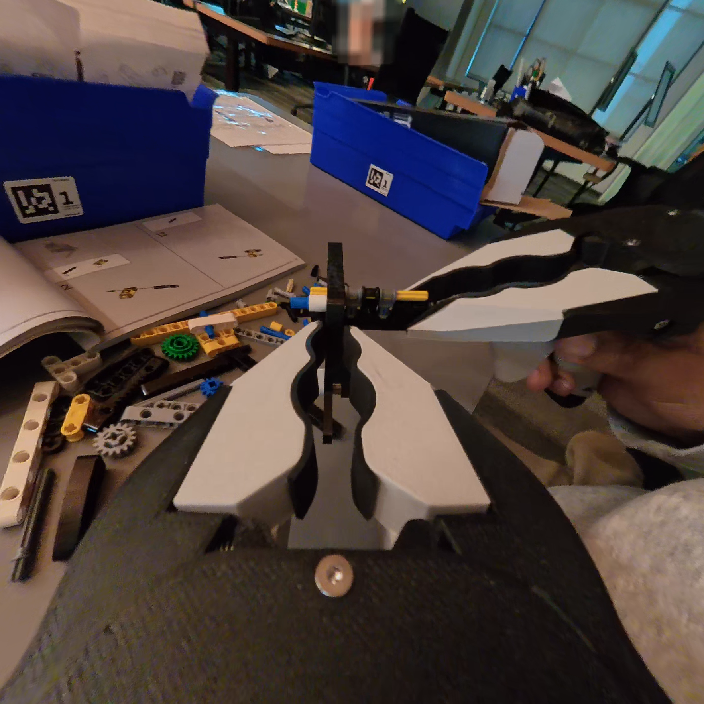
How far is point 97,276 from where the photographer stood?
218 mm

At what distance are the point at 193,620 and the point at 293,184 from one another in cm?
49.5

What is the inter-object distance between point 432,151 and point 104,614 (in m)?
0.492

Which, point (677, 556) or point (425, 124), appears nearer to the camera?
point (677, 556)

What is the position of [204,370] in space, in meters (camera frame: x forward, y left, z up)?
(0.193, 0.091, -0.011)

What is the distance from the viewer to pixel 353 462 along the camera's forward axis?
3.25 inches

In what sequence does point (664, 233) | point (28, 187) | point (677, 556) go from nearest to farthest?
point (677, 556) → point (664, 233) → point (28, 187)

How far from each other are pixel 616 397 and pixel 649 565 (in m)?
0.090

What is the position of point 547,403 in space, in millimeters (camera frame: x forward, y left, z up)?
(1442, -853, -225)

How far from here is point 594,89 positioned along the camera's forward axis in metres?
5.126

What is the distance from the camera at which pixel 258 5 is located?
6.129 ft

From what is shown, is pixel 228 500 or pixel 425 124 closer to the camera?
pixel 228 500

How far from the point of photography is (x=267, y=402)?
0.088 metres

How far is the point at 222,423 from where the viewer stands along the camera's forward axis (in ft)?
0.266

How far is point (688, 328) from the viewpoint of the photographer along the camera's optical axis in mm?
138

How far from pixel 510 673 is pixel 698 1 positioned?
297.00 inches

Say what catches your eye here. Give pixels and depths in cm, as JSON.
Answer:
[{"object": "black holed beam", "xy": [335, 272], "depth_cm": 15.6}, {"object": "thin axle assembly", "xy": [371, 296], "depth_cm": 15.2}, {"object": "blue bin", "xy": [81, 152], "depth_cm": 22.2}, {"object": "open instruction booklet", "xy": [156, 264], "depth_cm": 24.8}, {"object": "green gear", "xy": [180, 347], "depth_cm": 20.0}, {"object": "long white beam", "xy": [23, 450], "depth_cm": 13.6}]

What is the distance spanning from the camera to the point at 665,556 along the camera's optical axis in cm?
13.9
